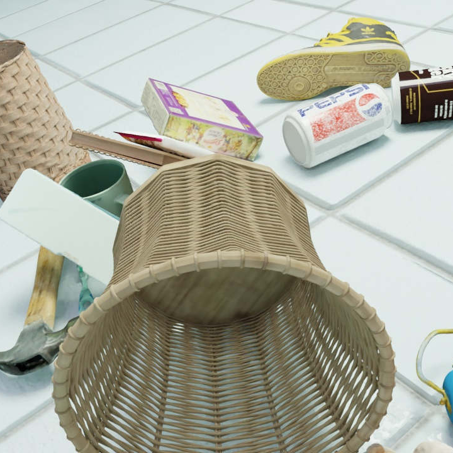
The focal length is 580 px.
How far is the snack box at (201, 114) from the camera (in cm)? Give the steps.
Opposite edges: (142, 103), (262, 138)
True size ≈ 18.3 cm
Apparent size = √((262 − 142)² + (138 − 103)²) = 125 px
Distance = focal length × true size / apparent size = 580 × 18.3 / 125 = 84.9 cm
